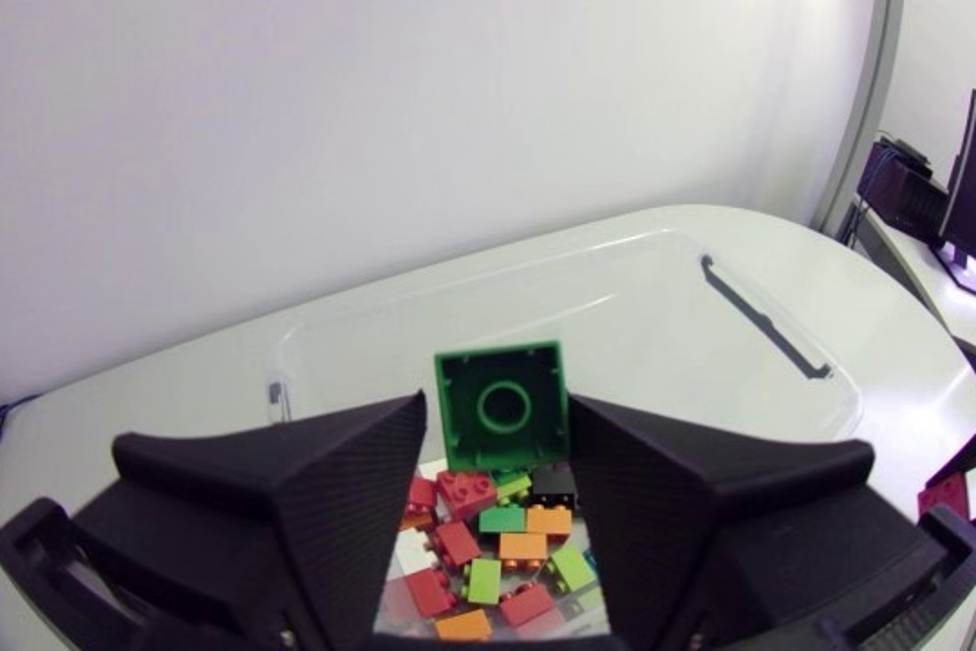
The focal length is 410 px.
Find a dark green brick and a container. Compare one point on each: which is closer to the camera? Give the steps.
Dark green brick: pixel (501, 407), depth ~ 9.8 cm
Container: pixel (384, 326), depth ~ 20.7 cm
Comparison: 9.8 < 20.7
Closer: dark green brick
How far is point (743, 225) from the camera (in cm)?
66.1
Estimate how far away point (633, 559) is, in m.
0.06
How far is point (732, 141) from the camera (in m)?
0.71
